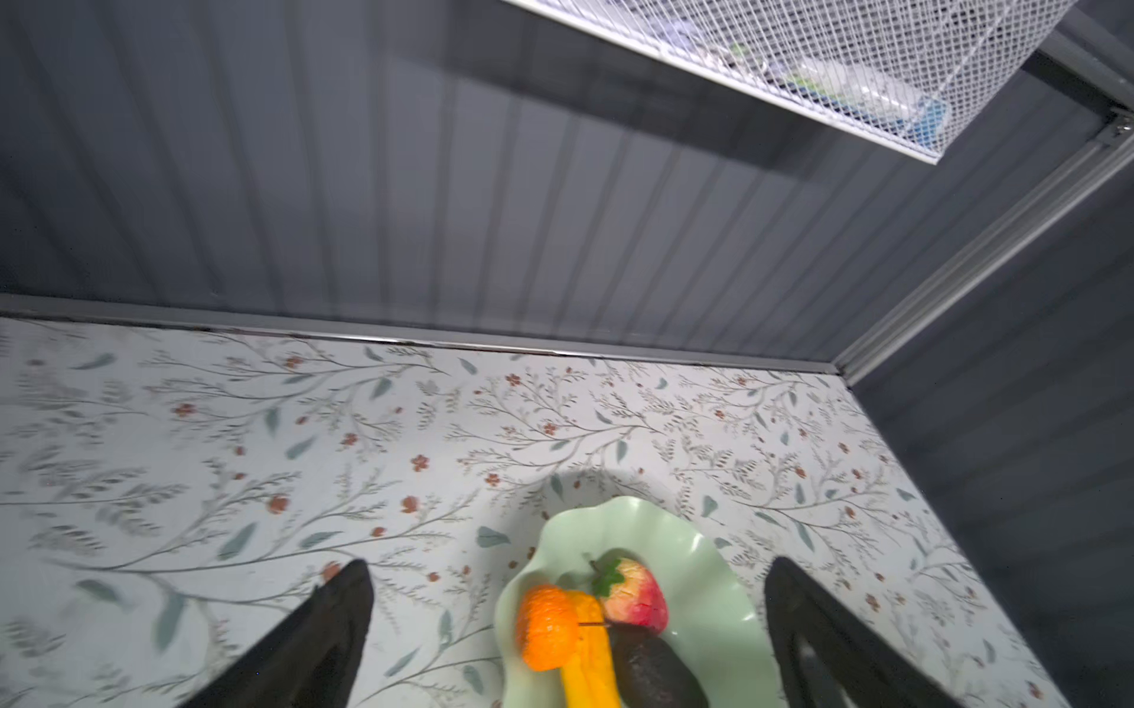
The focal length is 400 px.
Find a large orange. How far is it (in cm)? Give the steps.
Position in the image: (545, 618)
Opposite edges: (515, 635), (578, 618)
Size in the image = sqrt((578 - 515)^2 + (635 - 618)^2) = 65 px
Real size ≈ 4.4 cm
Depth = focal length * real size / size in the image = 400 * 4.4 / 65 = 27.1 cm
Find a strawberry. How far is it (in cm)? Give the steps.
Position in the image: (628, 591)
Opposite edges: (592, 582), (665, 602)
Size in the image = sqrt((665 - 592)^2 + (602 - 582)^2) = 76 px
Real size ≈ 6.5 cm
Depth = focal length * real size / size in the image = 400 * 6.5 / 76 = 34.2 cm
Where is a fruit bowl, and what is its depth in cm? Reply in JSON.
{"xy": [714, 632], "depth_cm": 35.4}
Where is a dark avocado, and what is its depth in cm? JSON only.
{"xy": [655, 679], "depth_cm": 29.9}
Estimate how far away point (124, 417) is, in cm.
34.5
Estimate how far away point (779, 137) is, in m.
0.424
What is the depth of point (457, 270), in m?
0.478
